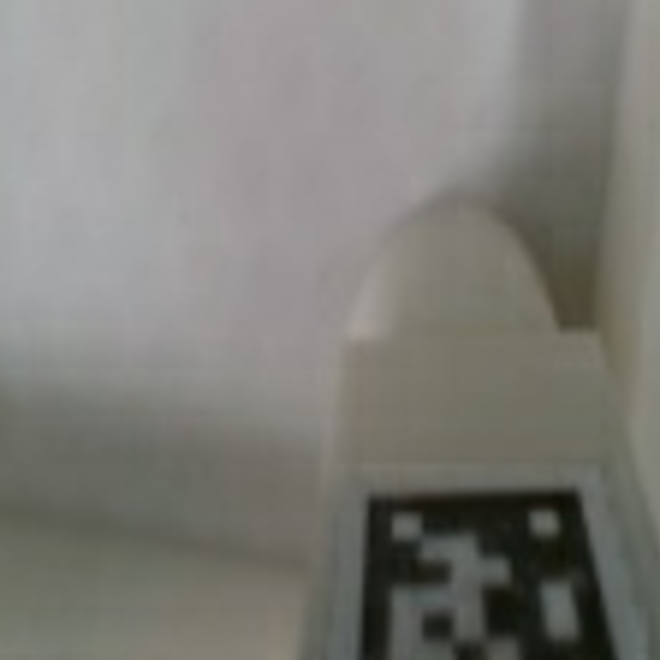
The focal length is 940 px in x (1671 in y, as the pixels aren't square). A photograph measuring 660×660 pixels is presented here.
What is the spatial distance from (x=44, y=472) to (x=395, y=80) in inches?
2.44

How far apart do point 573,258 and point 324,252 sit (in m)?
0.04

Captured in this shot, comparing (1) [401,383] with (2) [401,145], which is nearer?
(1) [401,383]

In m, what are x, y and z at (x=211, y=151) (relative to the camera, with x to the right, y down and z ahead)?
(-0.017, -0.014, 0.135)

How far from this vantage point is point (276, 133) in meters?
0.13

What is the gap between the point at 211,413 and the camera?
142mm

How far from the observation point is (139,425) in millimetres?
143

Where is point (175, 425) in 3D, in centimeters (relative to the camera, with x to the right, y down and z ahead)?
(-2.3, 0.8, 14.2)

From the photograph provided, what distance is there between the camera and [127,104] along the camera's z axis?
0.13 meters

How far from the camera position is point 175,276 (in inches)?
5.44

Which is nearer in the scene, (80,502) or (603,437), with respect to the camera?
(603,437)

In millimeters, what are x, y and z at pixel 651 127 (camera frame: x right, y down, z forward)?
(39, -14, 112)

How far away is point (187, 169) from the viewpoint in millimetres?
135

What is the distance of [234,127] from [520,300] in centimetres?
4.2

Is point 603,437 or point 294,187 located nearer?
point 603,437

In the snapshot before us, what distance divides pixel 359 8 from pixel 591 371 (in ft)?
0.16

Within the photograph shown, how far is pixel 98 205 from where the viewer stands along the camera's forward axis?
13.7 cm

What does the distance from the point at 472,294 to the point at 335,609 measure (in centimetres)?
5.4

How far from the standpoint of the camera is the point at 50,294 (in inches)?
5.52

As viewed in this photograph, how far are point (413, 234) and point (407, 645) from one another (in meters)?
0.06

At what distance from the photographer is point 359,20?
0.13m
